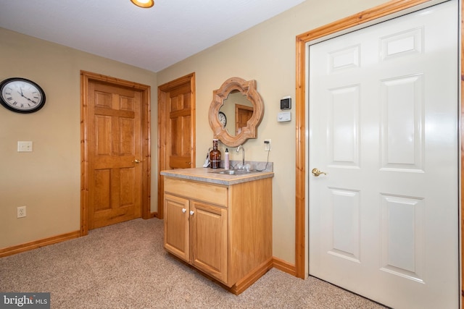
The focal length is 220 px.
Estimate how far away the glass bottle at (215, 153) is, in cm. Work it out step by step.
Opposite edges: (215, 138), (215, 168)
Real size ≈ 33.8 cm
Size in pixels = 168 − 138 = 30 px
Depth = focal length × real size ÷ size in pixels = 220 × 33.8 ÷ 30 = 247.9 cm
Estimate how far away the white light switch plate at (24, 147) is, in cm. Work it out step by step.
Opposite edges: (17, 146), (32, 146)
Real size ≈ 16.9 cm
Size in pixels = 32 − 17 = 15 px
Depth = focal length × real size ÷ size in pixels = 220 × 16.9 ÷ 15 = 247.9 cm
